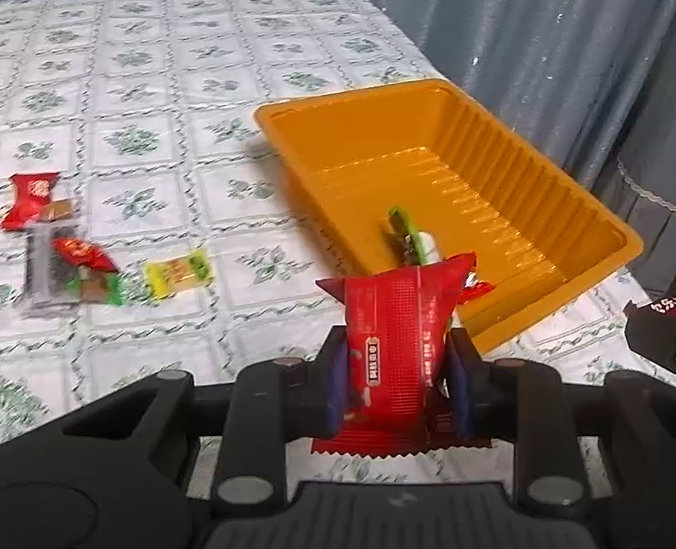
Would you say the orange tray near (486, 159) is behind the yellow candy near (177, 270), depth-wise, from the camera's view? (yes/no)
yes
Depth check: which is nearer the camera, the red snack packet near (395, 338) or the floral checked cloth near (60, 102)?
red snack packet
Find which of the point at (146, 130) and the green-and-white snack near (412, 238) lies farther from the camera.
point at (146, 130)
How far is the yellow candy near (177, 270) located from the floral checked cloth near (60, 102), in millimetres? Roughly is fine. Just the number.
282
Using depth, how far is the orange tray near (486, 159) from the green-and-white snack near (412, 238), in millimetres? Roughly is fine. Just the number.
145
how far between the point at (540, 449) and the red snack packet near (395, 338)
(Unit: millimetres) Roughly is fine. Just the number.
73
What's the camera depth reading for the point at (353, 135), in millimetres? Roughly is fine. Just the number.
482
